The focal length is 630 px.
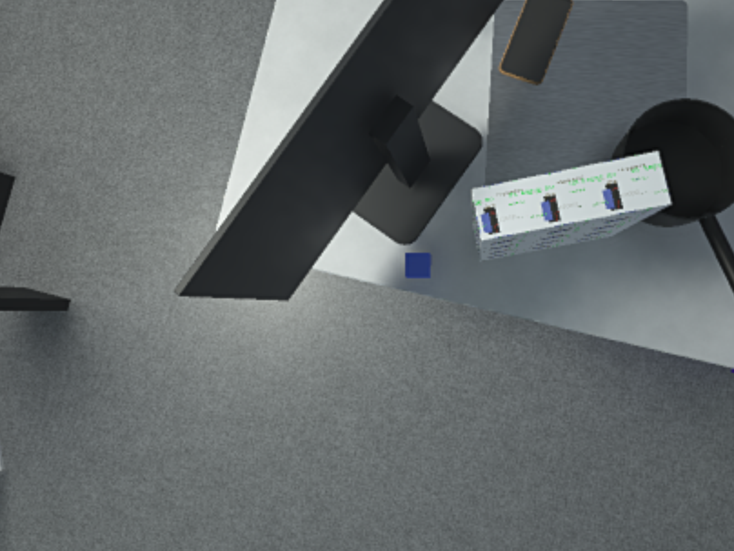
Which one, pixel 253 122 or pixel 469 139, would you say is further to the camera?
pixel 253 122

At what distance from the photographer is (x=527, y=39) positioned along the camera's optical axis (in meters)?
0.959

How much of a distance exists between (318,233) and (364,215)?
195 millimetres

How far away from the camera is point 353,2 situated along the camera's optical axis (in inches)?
40.18

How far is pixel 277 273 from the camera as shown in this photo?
76.4 centimetres

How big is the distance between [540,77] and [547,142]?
0.343 ft

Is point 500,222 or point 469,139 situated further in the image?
point 469,139

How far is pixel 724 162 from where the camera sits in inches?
35.25

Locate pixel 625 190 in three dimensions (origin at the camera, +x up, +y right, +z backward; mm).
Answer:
(91, 274, -646)

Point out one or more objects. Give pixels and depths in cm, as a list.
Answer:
- phone [536, 35]: 95.7 cm
- pot [700, 179]: 90.9 cm
- box [567, 206]: 65.6 cm
- monitor [376, 110]: 69.5 cm

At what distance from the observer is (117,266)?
5.969ft

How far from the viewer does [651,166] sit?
0.643 meters

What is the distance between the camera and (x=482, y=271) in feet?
3.157

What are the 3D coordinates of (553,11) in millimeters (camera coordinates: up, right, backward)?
(419, 296, -954)

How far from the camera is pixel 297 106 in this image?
102.8cm

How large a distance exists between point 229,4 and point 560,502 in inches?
64.47

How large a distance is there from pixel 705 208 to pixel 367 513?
1.149 metres
